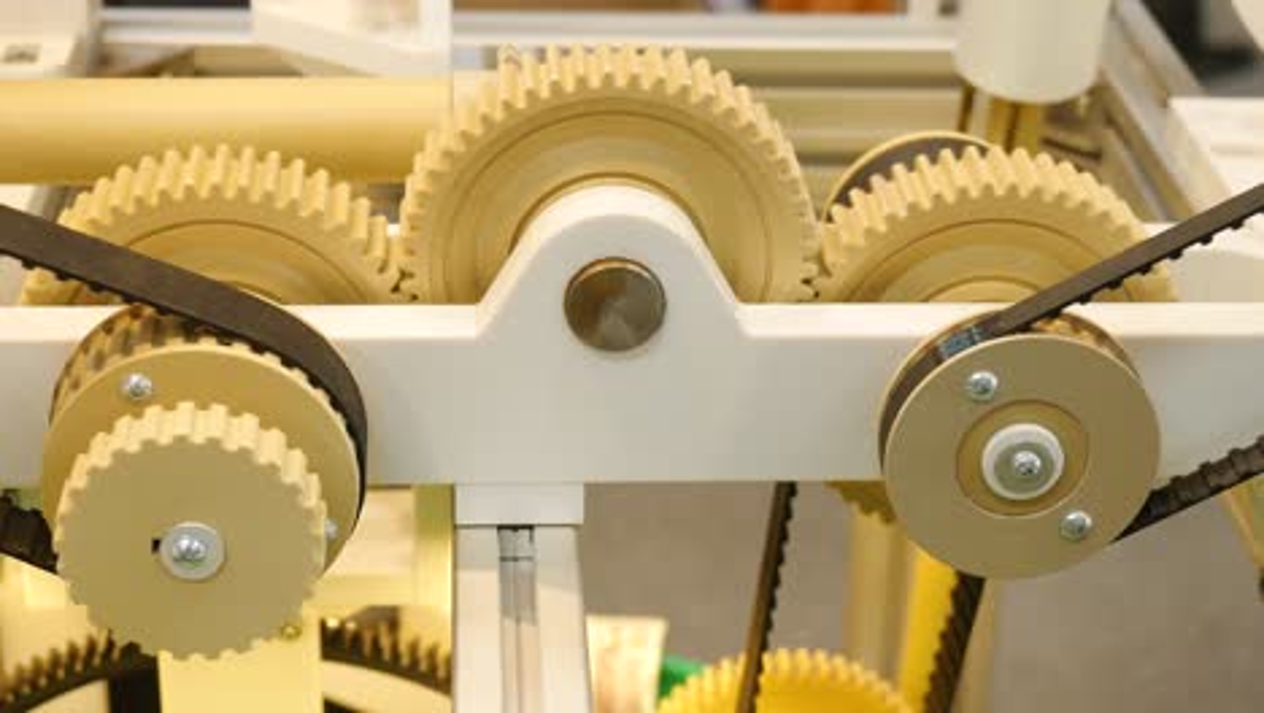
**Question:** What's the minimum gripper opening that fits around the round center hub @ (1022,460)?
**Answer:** Approx. 0.03 m.

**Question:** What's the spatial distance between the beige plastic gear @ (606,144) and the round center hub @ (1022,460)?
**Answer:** Approx. 0.18 m.

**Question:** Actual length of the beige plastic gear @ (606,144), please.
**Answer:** Approx. 0.14 m.

